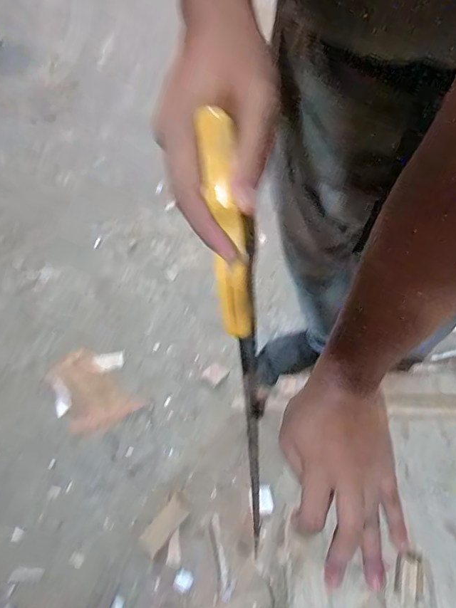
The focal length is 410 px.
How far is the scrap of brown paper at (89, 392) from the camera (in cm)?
113.6
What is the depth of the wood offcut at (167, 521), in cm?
96.0
